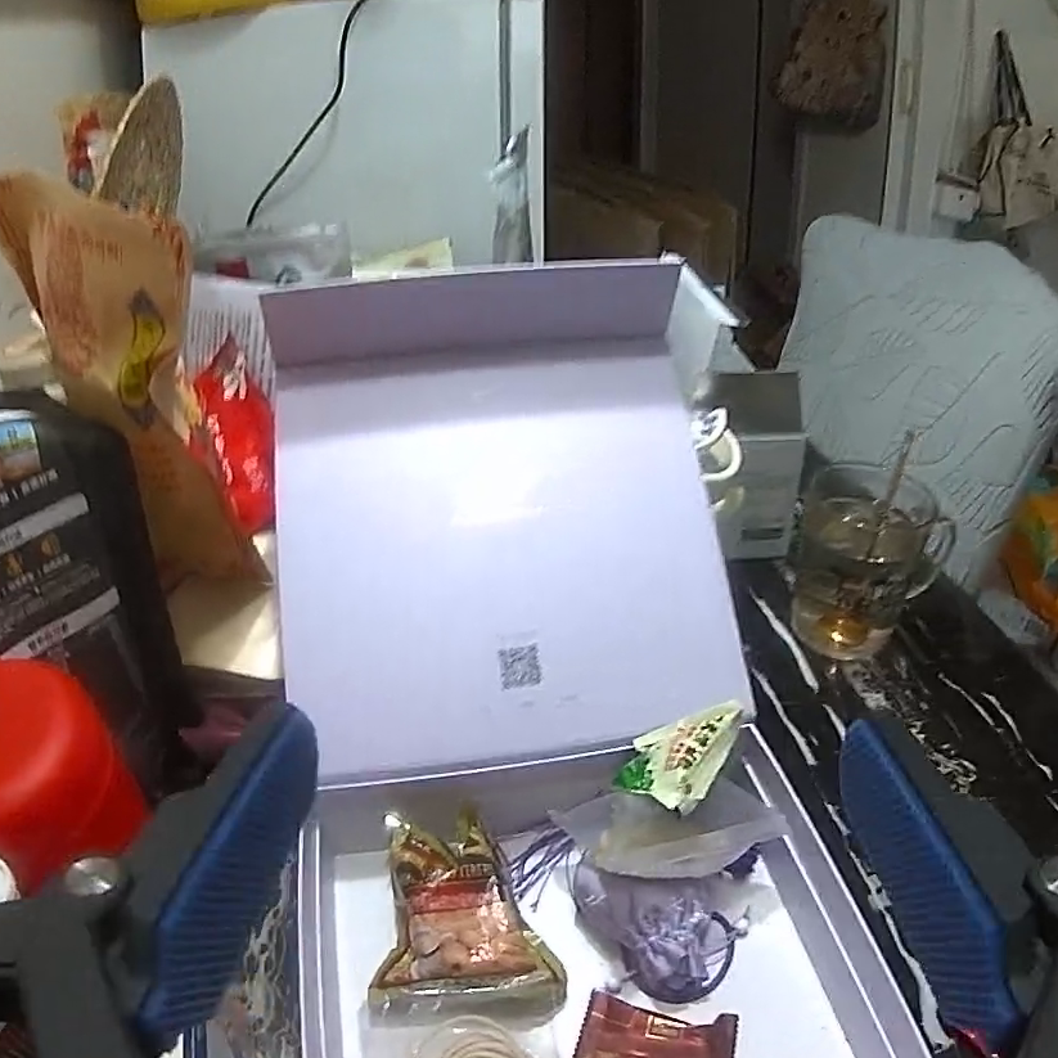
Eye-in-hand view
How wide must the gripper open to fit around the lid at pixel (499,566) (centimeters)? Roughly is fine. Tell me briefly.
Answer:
Close to 22 centimeters.
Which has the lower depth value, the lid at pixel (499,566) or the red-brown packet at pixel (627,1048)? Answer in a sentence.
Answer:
That would be the red-brown packet.
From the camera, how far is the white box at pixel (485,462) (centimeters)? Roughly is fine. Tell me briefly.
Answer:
Roughly 40 centimeters from the viewpoint.
